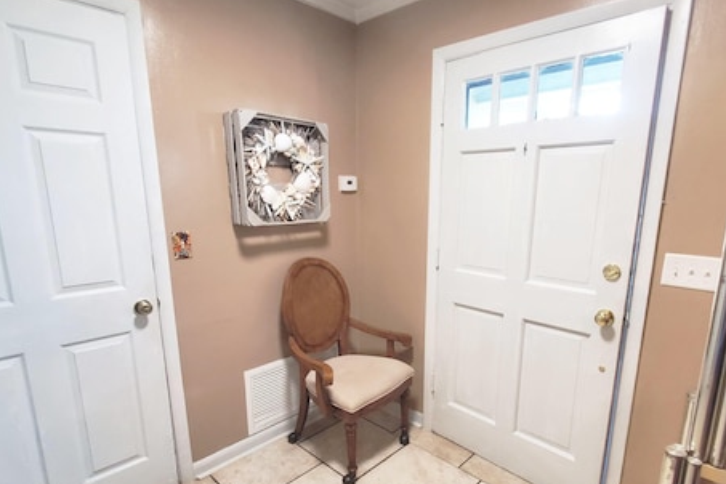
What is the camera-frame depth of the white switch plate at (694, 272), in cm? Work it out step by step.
Opposite edges: (661, 269), (719, 275)
Actual span parallel to the image plane ≈ 20.8 cm
Span in the image = sqrt((719 - 661)^2 + (275 - 269)^2) = 58 px
Focal length ≈ 390 px
Distance from the camera = focal length * actual span / span in the image = 390 * 20.8 / 58 = 139.9 cm
